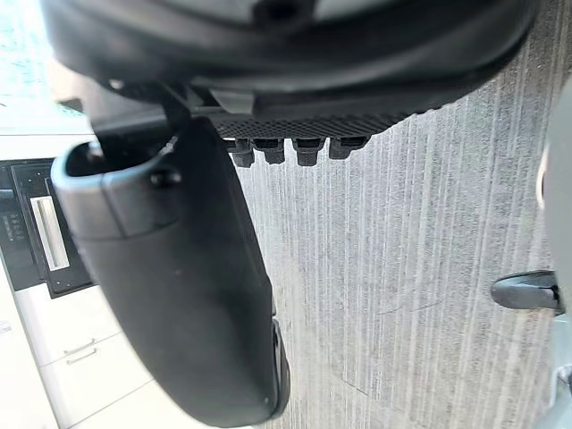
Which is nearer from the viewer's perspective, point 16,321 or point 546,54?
point 546,54

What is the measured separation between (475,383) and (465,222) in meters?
0.382

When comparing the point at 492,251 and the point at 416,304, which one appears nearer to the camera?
the point at 492,251

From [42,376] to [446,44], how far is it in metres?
1.901

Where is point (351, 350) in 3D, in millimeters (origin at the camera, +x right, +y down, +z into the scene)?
(190, 422, 852)

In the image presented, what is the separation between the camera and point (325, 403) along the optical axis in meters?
0.976

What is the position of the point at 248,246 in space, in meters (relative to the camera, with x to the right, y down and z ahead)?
(-0.010, 0.007, 0.060)

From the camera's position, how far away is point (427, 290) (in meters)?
0.652

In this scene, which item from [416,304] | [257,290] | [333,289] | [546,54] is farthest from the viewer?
[333,289]

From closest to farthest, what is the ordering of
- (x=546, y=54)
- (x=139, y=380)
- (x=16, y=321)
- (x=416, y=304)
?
(x=546, y=54) → (x=416, y=304) → (x=16, y=321) → (x=139, y=380)

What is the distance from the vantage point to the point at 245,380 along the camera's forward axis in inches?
2.37

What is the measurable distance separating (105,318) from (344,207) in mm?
1453

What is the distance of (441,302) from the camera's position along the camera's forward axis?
63.5cm

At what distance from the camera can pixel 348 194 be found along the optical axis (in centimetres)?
75.3

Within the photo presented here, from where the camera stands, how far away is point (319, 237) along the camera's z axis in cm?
85.3

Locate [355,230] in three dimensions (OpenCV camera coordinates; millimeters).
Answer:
(180, 37, 759)

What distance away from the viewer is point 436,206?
1.977 feet

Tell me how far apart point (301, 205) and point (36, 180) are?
3.385 ft

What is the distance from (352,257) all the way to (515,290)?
1.205ft

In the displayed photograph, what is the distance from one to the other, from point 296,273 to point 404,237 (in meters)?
0.417

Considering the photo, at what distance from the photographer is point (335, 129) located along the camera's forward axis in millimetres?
78

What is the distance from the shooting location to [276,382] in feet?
0.224
